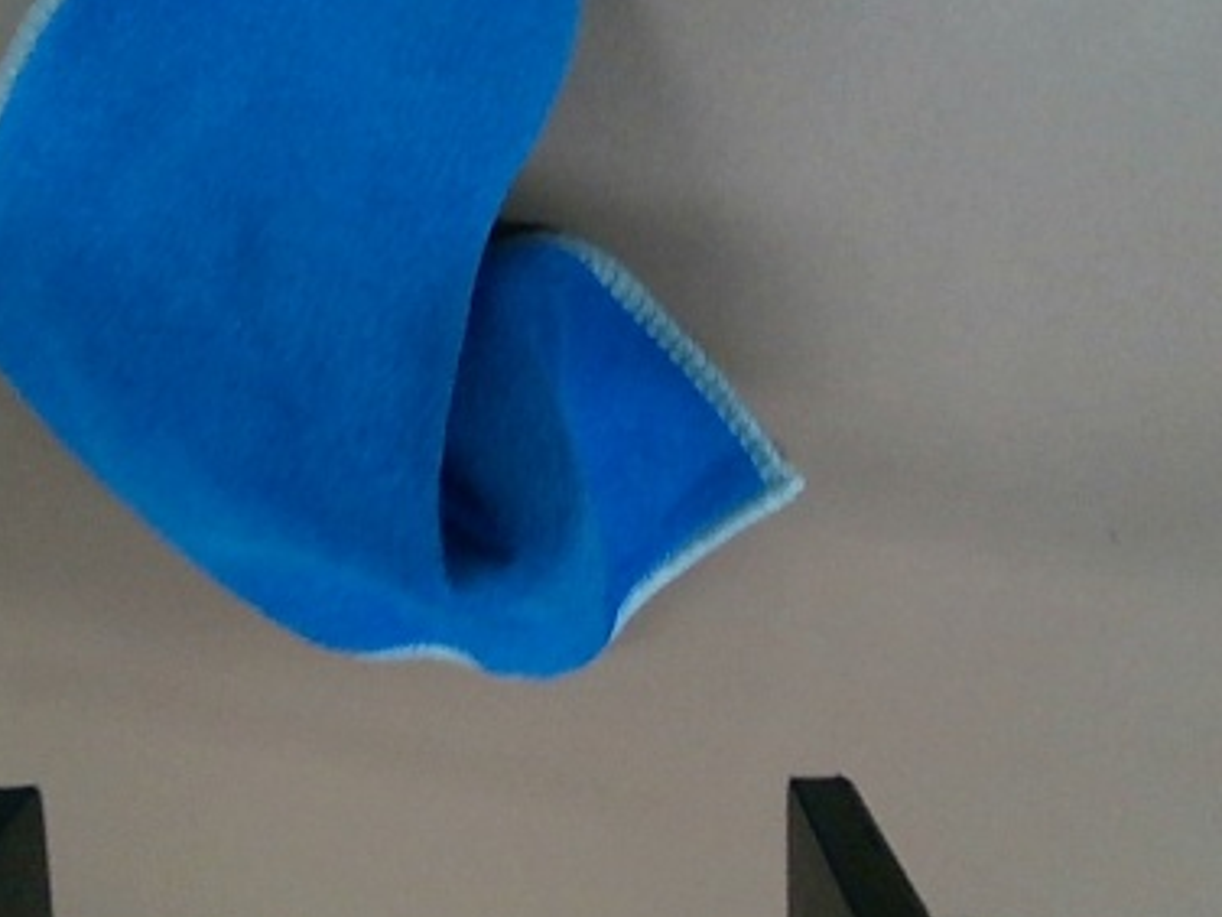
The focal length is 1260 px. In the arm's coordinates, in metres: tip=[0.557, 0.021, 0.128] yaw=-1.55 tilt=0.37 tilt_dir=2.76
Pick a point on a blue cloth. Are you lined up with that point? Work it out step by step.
Blue cloth: at (427, 430)
Going straight down, the gripper lands at: (495, 512)
Offset right in the image ~ -0.008 m
Offset up in the image ~ 0.024 m
Image right, in the arm's axes = (cos(yaw), sin(yaw)) = (cos(-1.55), sin(-1.55)) = (0.021, -1.000)
Image up, in the arm's axes = (-sin(yaw), cos(yaw)) = (1.000, 0.021)
Move = offset right * image right + offset up * image up = -0.008 * (0.021, -1.000) + 0.024 * (1.000, 0.021) = (0.024, 0.009) m
New position = tip + move = (0.557, 0.021) + (0.024, 0.009) = (0.581, 0.030) m
Distance to move = sqrt(0.024**2 + 0.009**2) = 0.026 m
Lined up (within 0.02 m)? 0.026 >= 0.02, so no
